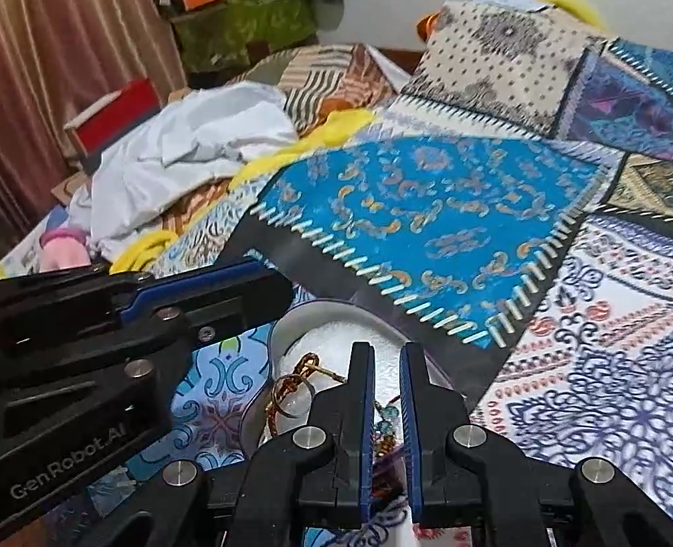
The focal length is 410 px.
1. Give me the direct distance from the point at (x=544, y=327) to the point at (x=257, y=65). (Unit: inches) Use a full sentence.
As the crow flies, the point at (x=544, y=327) to the point at (x=257, y=65) is 44.2 inches.
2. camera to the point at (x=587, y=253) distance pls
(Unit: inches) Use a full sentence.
The z-distance from the camera to the point at (x=587, y=253) is 9.1 inches.
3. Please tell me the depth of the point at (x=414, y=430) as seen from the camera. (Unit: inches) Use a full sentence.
The photo places the point at (x=414, y=430) at a depth of 3.3 inches.
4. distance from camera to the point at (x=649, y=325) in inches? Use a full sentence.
The point at (x=649, y=325) has a depth from the camera of 7.2 inches.
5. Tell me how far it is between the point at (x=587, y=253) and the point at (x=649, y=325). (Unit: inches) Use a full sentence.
Measured in 3D, the distance from the point at (x=587, y=253) to the point at (x=649, y=325) is 2.7 inches.
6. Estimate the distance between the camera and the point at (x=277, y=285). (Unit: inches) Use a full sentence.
The estimated depth of the point at (x=277, y=285) from the camera is 5.7 inches.
